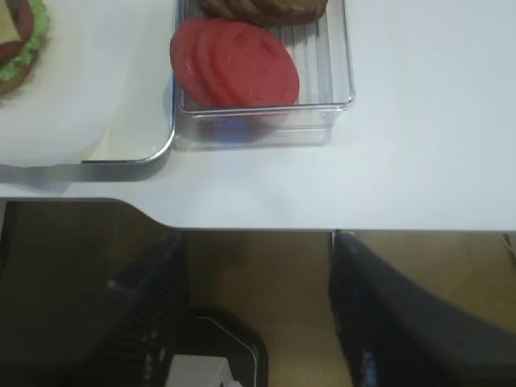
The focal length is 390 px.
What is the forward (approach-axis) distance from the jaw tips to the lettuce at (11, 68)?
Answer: about 24.1 centimeters
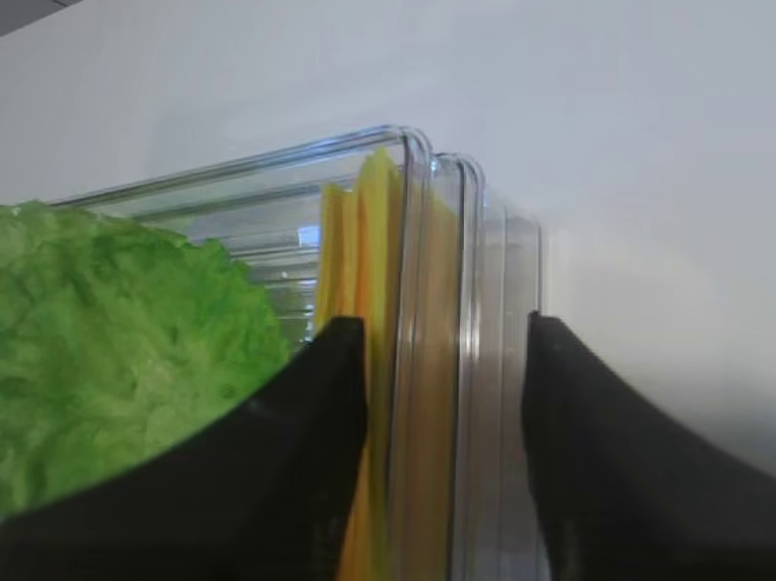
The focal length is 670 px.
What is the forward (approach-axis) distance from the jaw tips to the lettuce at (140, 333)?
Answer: about 11.9 centimeters
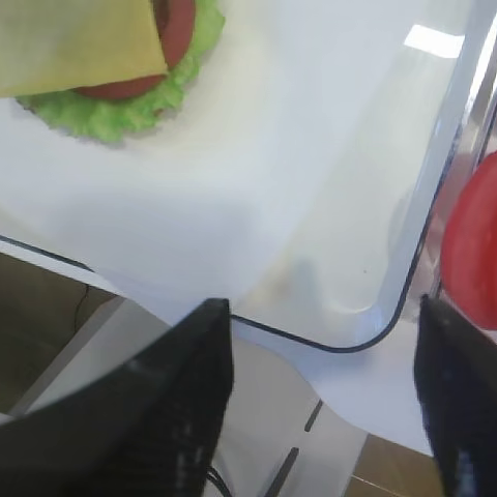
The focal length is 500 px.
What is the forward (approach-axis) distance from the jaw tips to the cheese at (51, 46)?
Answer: about 12.2 centimeters
